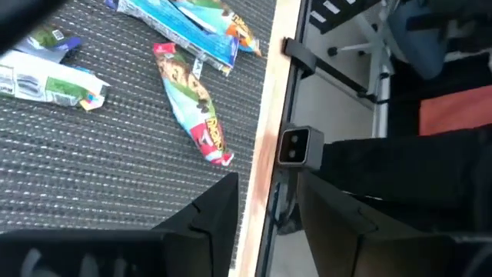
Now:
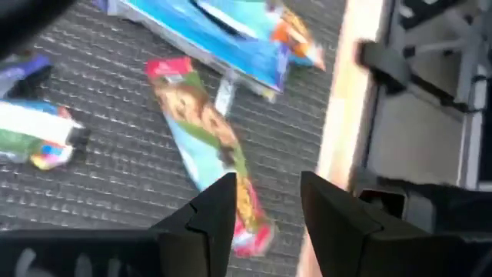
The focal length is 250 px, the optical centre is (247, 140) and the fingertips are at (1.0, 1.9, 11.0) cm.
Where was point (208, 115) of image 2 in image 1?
[192, 79]
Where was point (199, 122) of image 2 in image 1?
[186, 83]
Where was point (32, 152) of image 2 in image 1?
[83, 98]
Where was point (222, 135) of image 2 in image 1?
[200, 92]
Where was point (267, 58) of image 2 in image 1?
[225, 46]
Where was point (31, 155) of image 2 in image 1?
[81, 100]
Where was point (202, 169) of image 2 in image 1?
[186, 115]
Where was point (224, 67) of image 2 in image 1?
[197, 50]
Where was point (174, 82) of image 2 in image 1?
[169, 58]
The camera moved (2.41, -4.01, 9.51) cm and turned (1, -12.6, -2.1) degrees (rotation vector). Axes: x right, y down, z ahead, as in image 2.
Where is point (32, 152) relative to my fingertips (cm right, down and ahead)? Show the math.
Match in image 1: (83, 98)
Lens distortion: small
With the camera's turn undone = (83, 98) rotated by (-1, 12.6, 2.1) degrees = (154, 102)
Shift in x = 154 - 32 = 122 px
Pixels from centre = 154 - 247 = -93 px
Depth = (focal length · move right - pixels from centre · move ahead) / shift = (250 · 2.41 - (-93) · 9.51) / 122 = (602.5 - (-884.43)) / 122 = 1486.93 / 122 = 12.2 cm
Right of the camera ≈ -10.7 cm
Down from the camera ≈ 0.6 cm
Offset = (right, down, depth) - fingertips = (-10.7, 0.6, 12.2) - (1.0, 1.9, 11.0) = (-11.7, -1.3, 1.2) cm
Between the fingers? no
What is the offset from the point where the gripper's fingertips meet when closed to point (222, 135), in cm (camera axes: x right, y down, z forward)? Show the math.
Match in image 1: (200, 92)
Lens distortion: small
With the camera's turn undone = (200, 92) rotated by (-1, 12.6, 2.1) degrees = (257, 97)
Shift in y = 97 - 135 = -38 px
Pixels from centre = 97 - 140 = -43 px
Depth = (focal length · move down - pixels from centre · move ahead) / shift = (250 · (-4.01) - (-43) · 9.51) / (-38) = (-1002.5 - (-408.93)) / (-38) = -593.57 / (-38) = 15.6 cm
Right of the camera = (x - centre x) · depth / focal length = (222 - 247) · 15.6 / 250 = -1.6 cm
Down from the camera = (y - centre y) · depth / focal length = (135 - 140) · 15.6 / 250 = -0.3 cm
Offset = (right, down, depth) - fingertips = (-1.6, -0.3, 15.6) - (1.0, 1.9, 11.0) = (-2.6, -2.2, 4.6) cm
Between the fingers? no
